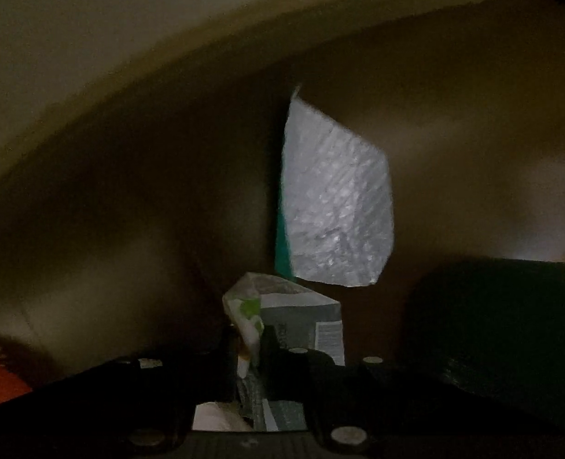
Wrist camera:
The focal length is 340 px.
Point (x=299, y=138) — depth (millimetres)?
=> It's 230 millimetres away.
Of the two, point (x=286, y=321) and point (x=109, y=229), which is closest to the camera?
=> Looks like point (x=286, y=321).
Estimate the distance between the camera and point (x=249, y=93). [millimetres]
=> Estimated at 234 millimetres.
From this vantage point, how far off is point (x=141, y=334) (millimetres)?
=> Estimated at 224 millimetres.
